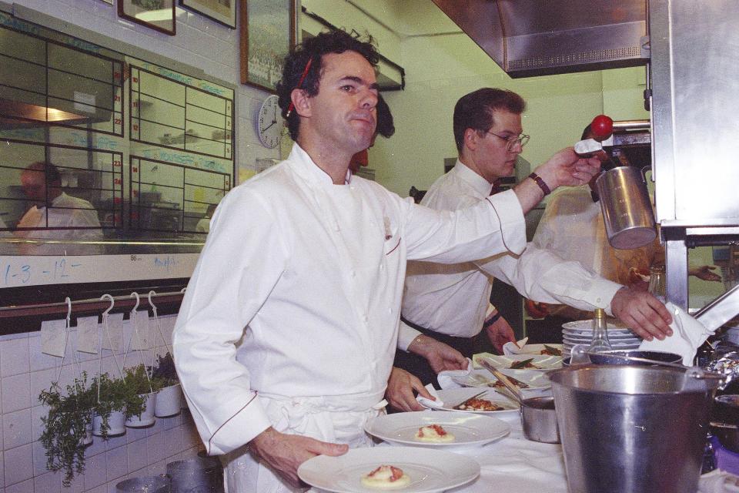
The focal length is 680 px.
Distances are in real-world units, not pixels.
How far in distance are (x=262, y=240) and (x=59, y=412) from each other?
1553mm

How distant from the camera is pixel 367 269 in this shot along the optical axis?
1.84 metres

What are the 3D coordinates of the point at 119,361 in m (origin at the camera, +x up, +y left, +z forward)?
(-0.52, 1.13, 3.09)

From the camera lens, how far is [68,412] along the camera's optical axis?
2.68 meters

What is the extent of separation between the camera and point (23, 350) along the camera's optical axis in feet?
8.73

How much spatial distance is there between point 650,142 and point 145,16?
257 cm

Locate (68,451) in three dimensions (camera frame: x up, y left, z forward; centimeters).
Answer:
(-79, 117, 265)

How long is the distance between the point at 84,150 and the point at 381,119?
4.22 feet

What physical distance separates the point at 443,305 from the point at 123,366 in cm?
146

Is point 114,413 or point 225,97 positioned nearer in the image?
point 114,413

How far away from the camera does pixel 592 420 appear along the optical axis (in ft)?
3.04

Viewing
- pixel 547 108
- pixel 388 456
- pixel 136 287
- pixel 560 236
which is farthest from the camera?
pixel 547 108

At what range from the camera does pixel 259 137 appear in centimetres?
415

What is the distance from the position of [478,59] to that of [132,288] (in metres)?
4.77

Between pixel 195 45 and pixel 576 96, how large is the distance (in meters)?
3.89

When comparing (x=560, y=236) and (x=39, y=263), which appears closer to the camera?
(x=39, y=263)

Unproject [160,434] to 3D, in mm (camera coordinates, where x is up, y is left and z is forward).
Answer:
(-911, 1015, 3314)

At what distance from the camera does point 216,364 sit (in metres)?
1.52

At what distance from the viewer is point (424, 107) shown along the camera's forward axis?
658 centimetres

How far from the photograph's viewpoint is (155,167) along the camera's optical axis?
3.29m

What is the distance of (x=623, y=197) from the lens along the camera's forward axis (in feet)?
4.73

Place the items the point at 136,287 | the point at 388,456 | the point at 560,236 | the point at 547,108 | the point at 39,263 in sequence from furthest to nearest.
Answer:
the point at 547,108
the point at 560,236
the point at 136,287
the point at 39,263
the point at 388,456

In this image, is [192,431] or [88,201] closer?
[88,201]
